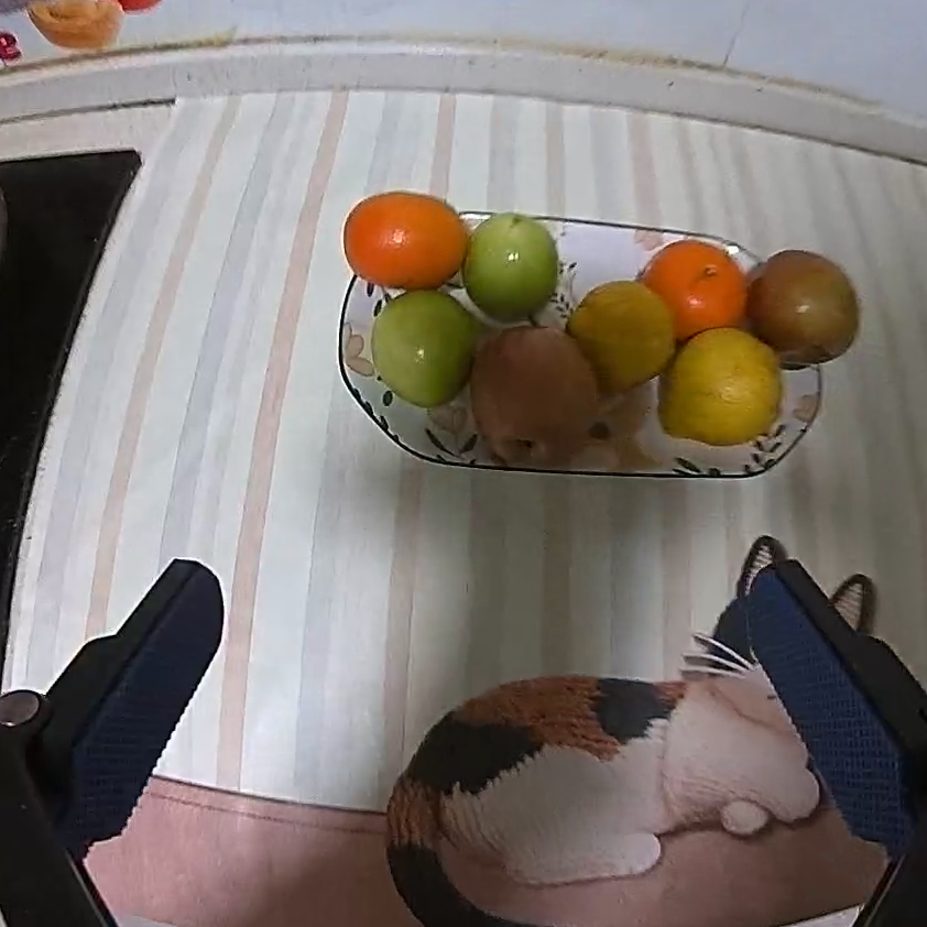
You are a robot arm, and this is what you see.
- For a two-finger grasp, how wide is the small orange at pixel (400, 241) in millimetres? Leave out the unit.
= 64
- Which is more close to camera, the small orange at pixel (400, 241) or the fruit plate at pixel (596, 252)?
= small orange
